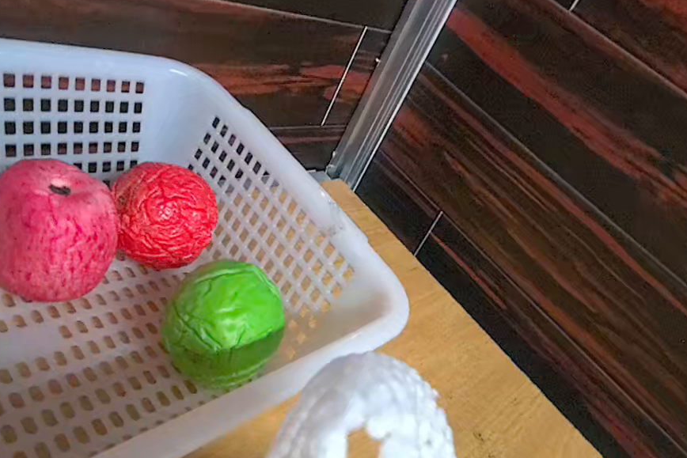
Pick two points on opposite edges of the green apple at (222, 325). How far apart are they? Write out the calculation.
Actual size ≈ 7.1 cm
Edge pixels: (184, 375), (264, 272)
Size in pixels = √((264 − 184)² + (375 − 272)²) = 130 px
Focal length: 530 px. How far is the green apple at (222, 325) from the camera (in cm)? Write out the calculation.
Distance from the camera = focal length × actual size / size in pixels = 530 × 7.1 / 130 = 28.9 cm
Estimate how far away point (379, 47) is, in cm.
56.9
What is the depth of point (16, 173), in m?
0.288
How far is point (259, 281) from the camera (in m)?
0.312
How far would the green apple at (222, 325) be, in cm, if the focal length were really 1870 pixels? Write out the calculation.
Distance from the camera = focal length × actual size / size in pixels = 1870 × 7.1 / 130 = 102.1 cm
